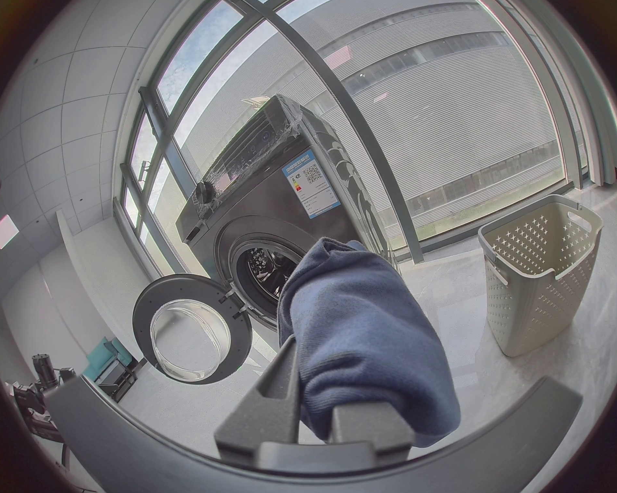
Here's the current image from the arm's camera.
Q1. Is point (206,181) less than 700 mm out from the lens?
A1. yes

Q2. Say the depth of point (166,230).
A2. Its depth is about 2033 mm.

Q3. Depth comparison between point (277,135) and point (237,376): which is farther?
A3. That's point (237,376).

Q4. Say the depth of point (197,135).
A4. 1177 mm from the camera.

